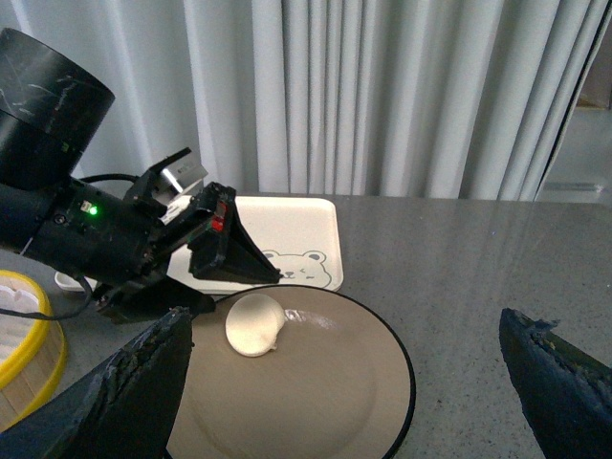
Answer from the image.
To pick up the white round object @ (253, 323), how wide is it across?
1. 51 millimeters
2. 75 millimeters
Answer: 1.
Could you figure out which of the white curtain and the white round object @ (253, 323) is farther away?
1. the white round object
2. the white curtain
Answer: 2.
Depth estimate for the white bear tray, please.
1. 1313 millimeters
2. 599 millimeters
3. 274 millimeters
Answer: 2.
